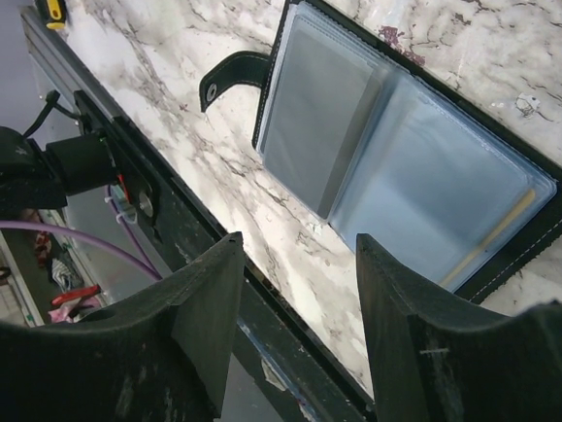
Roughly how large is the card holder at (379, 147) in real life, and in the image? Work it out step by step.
Actual span ≈ 16.6 cm
Opposite edges: (257, 66), (528, 260)
Span in the image = √((528 - 257)² + (260 - 66)²) = 333 px
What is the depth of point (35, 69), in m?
0.600
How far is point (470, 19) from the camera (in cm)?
13.5
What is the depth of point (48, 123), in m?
0.660
